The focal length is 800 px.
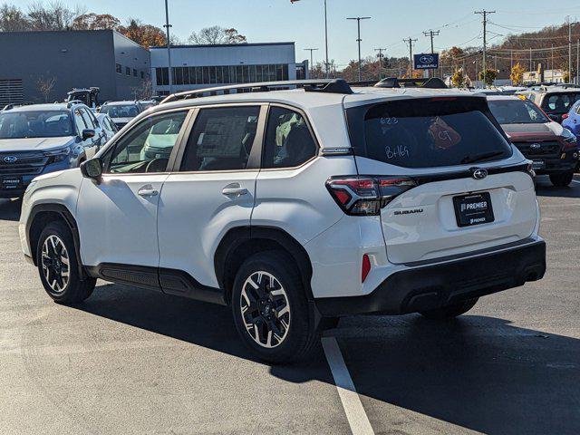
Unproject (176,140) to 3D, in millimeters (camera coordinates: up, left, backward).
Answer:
(609, 894, -6285)

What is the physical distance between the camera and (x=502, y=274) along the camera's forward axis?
541cm

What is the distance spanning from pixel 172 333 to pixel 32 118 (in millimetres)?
10748

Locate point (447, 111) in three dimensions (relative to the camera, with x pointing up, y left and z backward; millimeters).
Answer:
(725, -1080, -5492)

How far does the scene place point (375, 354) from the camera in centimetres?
571

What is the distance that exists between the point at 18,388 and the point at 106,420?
914 mm

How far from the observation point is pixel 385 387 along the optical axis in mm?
5035

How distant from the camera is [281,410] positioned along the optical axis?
15.5 ft

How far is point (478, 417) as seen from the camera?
14.8 feet

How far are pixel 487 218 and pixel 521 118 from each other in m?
11.9

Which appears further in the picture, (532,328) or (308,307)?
(532,328)

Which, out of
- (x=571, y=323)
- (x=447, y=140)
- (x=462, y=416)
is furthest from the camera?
(x=571, y=323)

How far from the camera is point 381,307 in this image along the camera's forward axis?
16.3ft

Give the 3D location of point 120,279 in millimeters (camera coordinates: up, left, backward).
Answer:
(-513, 1397, -6609)

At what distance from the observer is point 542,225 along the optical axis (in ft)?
37.6

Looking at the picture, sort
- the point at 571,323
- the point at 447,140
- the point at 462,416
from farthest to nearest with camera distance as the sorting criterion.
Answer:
the point at 571,323 → the point at 447,140 → the point at 462,416

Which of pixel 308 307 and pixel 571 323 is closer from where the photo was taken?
pixel 308 307

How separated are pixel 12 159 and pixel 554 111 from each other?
13.9 m

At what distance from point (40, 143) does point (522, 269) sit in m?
11.2

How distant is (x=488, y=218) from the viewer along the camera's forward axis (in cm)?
539

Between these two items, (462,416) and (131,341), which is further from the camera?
(131,341)

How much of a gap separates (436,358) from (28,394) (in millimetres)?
2734

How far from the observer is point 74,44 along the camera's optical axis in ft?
253
